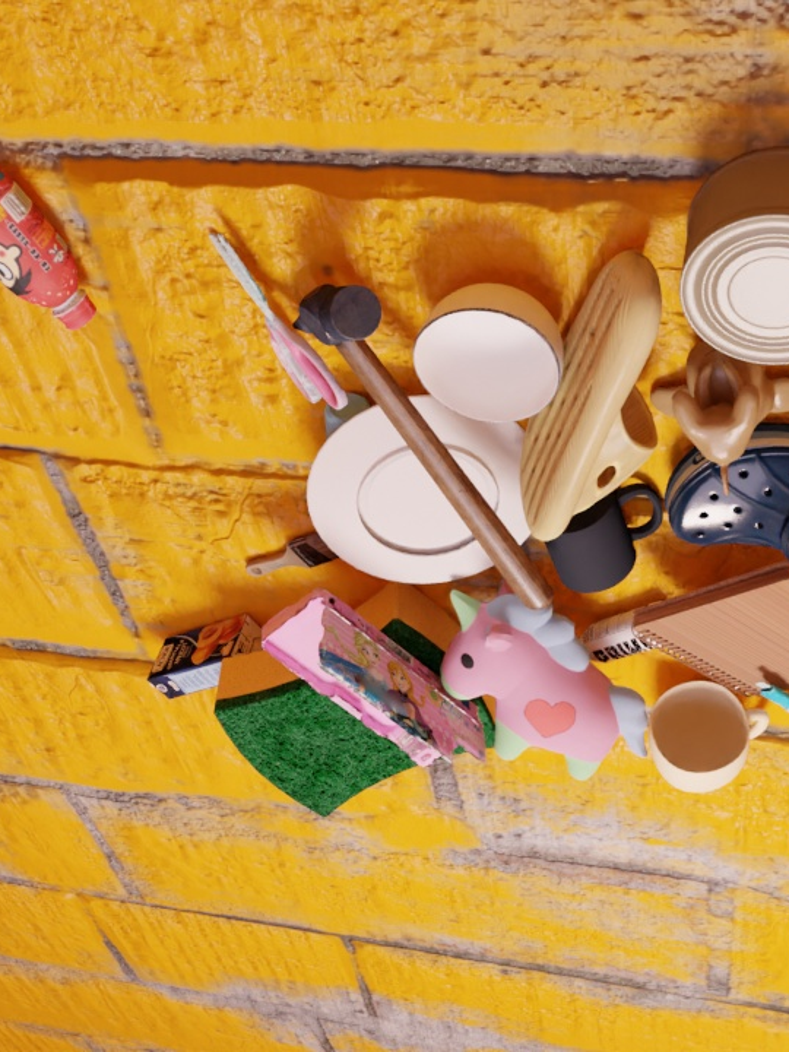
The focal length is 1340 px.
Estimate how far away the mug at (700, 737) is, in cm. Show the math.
Edges: (728, 689), (670, 785)
Physical size ≈ 11.1 cm
Size in pixels = √((728 − 670)² + (785 − 689)²) = 112 px
Depth = focal length × physical size / size in pixels = 1340 × 11.1 / 112 = 132.8 cm
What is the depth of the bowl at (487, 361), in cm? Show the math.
Edges: (412, 352), (562, 352)
Physical size ≈ 11.4 cm
Size in pixels = 562 − 412 = 150 px
Depth = focal length × physical size / size in pixels = 1340 × 11.4 / 150 = 101.8 cm
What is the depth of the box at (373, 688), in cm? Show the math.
Edges: (289, 609), (483, 760)
Physical size ≈ 22.8 cm
Size in pixels = √((483 − 289)² + (760 − 609)²) = 246 px
Depth = focal length × physical size / size in pixels = 1340 × 22.8 / 246 = 124.2 cm
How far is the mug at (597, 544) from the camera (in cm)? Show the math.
Edges: (556, 572), (663, 503)
Physical size ≈ 10.9 cm
Size in pixels = √((663 − 556)² + (572 − 503)²) = 127 px
Depth = focal length × physical size / size in pixels = 1340 × 10.9 / 127 = 115.0 cm
